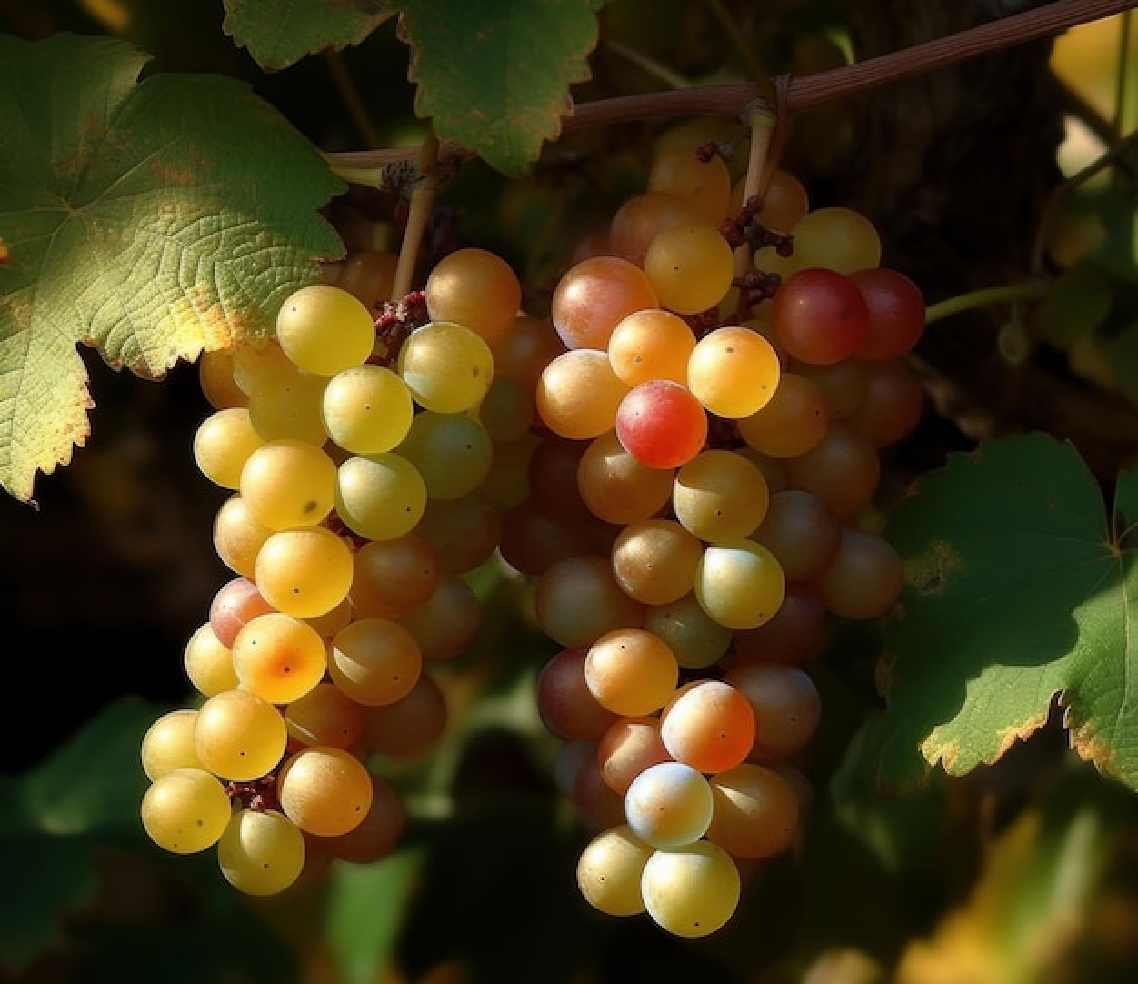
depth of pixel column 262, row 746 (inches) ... 16
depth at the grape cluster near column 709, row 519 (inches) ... 16
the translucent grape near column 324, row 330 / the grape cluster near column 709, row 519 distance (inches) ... 3
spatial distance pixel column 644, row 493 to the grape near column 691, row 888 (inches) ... 3
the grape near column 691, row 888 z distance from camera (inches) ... 16
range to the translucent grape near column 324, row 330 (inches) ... 16
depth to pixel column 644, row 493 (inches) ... 16
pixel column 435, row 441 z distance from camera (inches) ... 16
